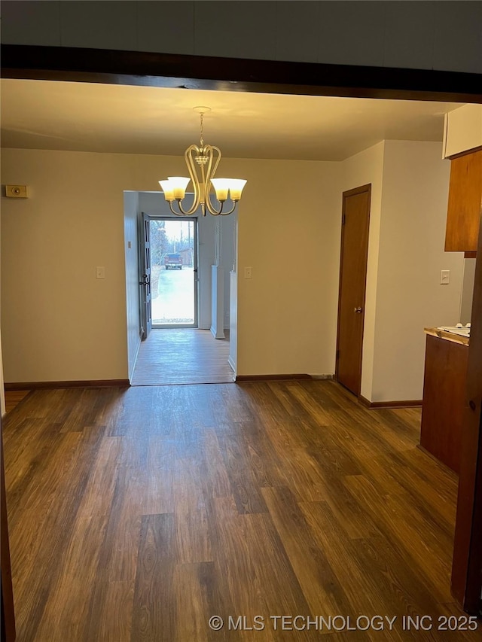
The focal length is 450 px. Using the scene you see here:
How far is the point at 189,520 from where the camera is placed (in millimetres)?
2424

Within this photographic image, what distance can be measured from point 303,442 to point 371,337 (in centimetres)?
129

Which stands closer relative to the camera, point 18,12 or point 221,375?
point 18,12

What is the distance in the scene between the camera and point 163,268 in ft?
27.5

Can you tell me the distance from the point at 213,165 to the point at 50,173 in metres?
1.60

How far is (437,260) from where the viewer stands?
406cm

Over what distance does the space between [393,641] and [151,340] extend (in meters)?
5.88

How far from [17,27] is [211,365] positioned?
15.1 ft

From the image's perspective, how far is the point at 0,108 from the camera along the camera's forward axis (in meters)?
2.82

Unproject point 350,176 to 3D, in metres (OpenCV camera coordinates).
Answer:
(1.11, -1.47, 4.56)

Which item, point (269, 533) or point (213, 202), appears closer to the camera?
point (269, 533)

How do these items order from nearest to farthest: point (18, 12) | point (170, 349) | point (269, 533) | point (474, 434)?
point (18, 12)
point (474, 434)
point (269, 533)
point (170, 349)

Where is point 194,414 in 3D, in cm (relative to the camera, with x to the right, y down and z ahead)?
(-41, 83, 398)

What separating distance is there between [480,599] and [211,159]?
2914 millimetres

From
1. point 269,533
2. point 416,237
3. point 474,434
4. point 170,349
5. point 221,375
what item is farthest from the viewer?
point 170,349

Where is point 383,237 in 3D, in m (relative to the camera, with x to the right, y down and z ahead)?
(1.26, -0.74, 3.97)

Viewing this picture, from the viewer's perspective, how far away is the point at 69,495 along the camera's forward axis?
2664mm

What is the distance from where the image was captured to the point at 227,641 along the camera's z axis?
1.69 metres

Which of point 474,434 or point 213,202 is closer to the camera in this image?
point 474,434

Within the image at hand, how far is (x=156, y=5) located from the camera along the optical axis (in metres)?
1.32

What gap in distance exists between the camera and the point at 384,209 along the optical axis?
12.9ft

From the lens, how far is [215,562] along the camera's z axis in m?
2.11

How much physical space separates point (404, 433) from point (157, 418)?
6.75ft
